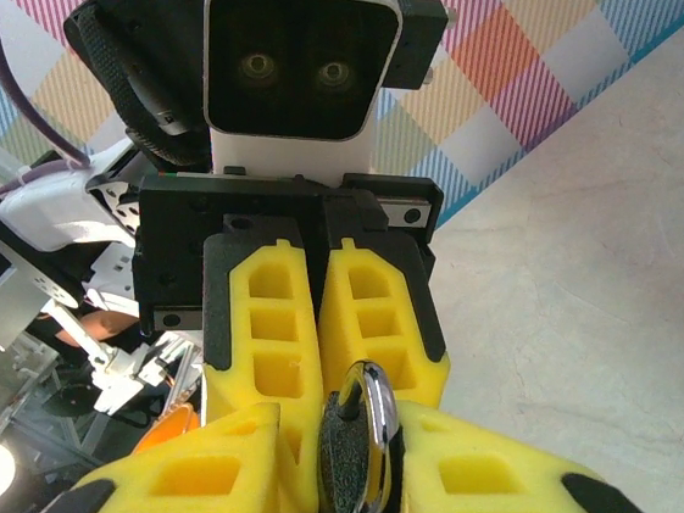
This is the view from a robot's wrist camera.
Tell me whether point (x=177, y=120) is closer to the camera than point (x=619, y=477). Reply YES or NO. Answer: YES
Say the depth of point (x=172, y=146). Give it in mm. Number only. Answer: 209
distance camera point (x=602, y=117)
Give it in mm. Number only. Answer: 572
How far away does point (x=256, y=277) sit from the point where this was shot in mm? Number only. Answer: 119
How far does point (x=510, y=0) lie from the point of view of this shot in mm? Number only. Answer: 598
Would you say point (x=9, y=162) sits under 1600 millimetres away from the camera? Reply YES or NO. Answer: YES
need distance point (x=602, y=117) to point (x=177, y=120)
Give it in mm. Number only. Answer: 548
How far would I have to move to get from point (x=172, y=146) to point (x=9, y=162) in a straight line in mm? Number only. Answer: 600
